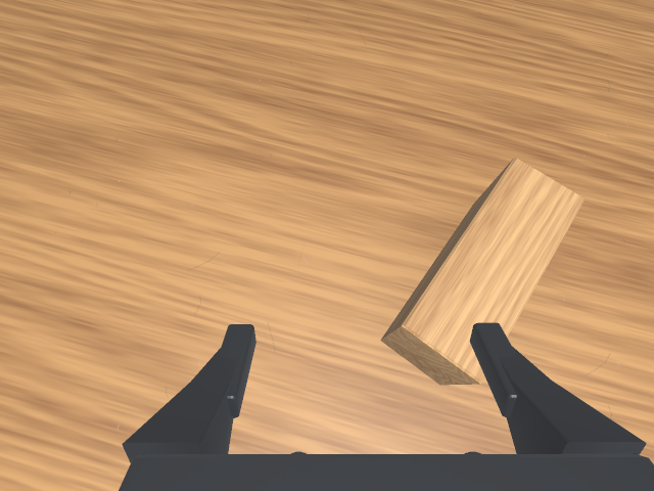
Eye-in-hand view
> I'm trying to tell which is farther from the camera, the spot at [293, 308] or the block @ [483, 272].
The spot at [293, 308].
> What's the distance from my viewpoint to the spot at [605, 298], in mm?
205 mm.
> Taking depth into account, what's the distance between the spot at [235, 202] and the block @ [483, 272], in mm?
135 mm.
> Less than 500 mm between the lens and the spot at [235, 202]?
Yes.
